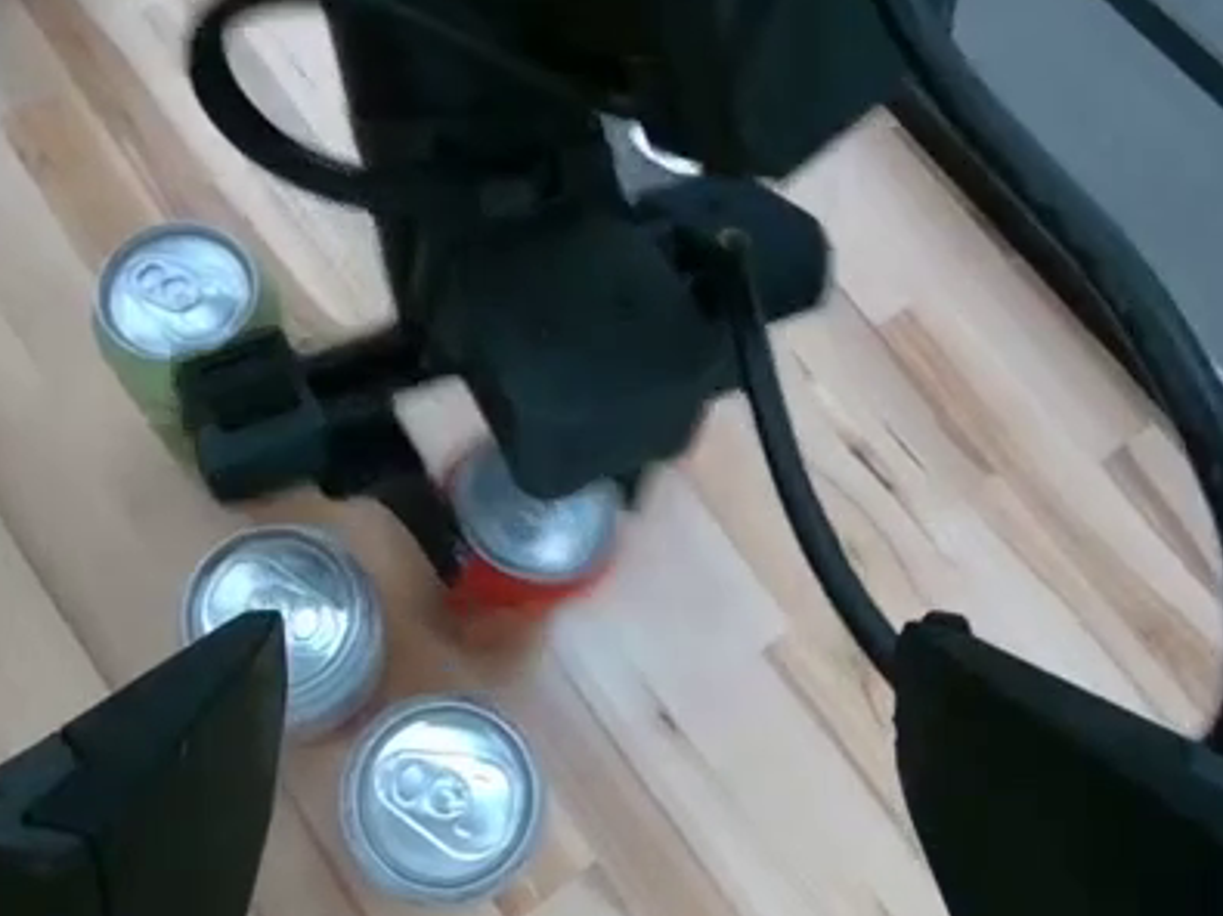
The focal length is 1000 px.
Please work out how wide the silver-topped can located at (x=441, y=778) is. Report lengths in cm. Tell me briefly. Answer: Around 6.1 centimeters across.
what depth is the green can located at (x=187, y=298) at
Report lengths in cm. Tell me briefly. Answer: Roughly 34.2 centimeters from the viewpoint.
